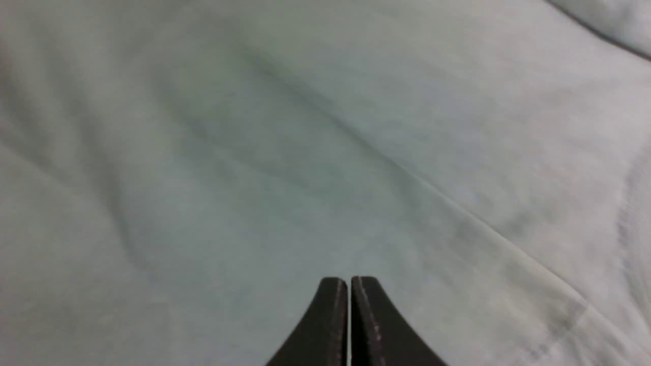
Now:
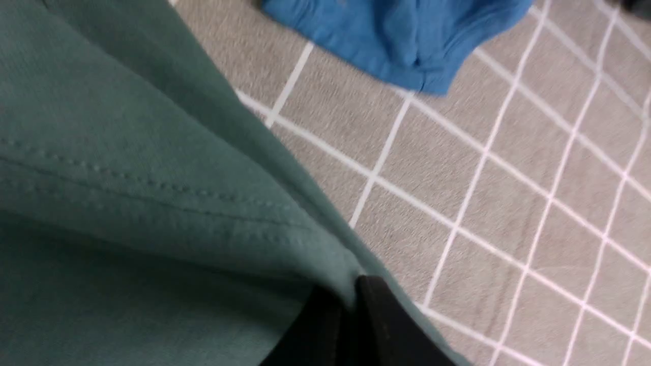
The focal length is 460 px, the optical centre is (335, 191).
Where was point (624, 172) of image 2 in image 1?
out of view
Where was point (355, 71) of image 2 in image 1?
out of view
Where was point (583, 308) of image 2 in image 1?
out of view
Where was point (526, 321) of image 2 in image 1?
out of view
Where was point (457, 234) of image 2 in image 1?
out of view
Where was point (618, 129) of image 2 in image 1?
out of view
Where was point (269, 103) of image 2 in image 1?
out of view
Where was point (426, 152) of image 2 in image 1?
out of view
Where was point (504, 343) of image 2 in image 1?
out of view
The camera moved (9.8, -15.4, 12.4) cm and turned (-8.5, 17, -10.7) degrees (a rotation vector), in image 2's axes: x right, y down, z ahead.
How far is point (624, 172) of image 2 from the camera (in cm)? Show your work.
In image 1: out of view, so can't triangulate
Depth ≈ 29.2 cm
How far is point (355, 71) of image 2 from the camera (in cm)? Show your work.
In image 1: out of view, so can't triangulate
Depth ≈ 20.1 cm
